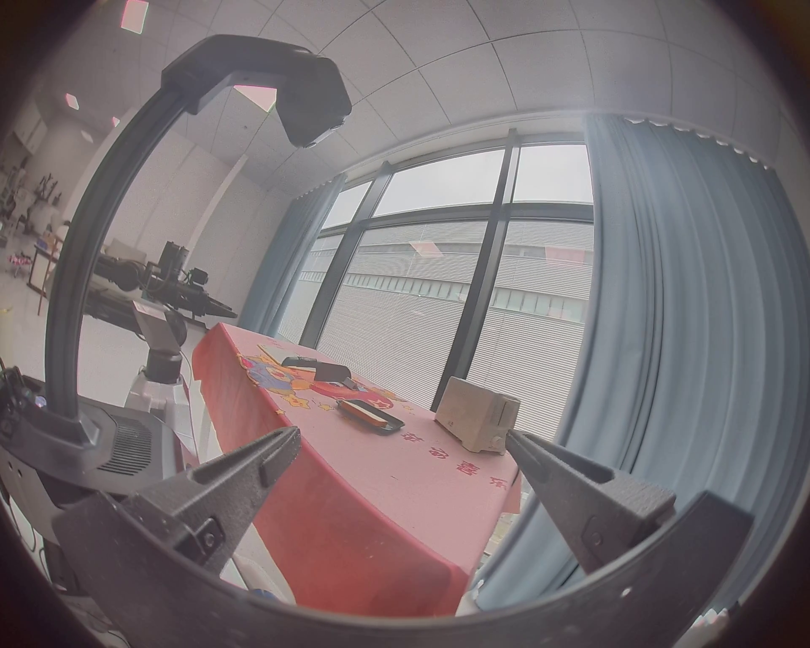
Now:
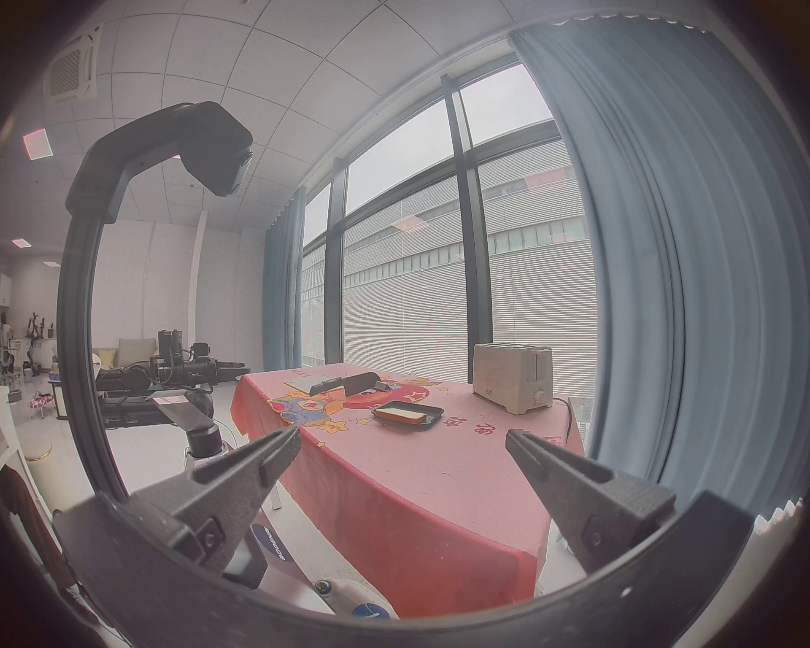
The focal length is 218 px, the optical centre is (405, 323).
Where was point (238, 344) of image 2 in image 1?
[223, 291]
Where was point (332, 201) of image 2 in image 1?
[366, 198]
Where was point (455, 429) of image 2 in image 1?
[411, 444]
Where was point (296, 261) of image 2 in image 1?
[309, 239]
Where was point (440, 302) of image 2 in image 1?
[430, 328]
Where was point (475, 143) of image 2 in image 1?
[515, 199]
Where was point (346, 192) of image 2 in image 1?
[381, 196]
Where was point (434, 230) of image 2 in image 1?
[446, 263]
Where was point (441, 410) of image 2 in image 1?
[401, 423]
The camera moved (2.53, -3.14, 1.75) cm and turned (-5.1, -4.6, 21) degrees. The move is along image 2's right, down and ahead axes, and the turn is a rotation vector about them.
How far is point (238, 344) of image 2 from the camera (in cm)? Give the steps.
Same point in image 1: (223, 291)
Lens distortion: too large to triangulate
Depth ~ 332.1 cm
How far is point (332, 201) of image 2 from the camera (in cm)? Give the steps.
Same point in image 1: (366, 198)
Lens distortion: too large to triangulate
Depth ~ 205.7 cm
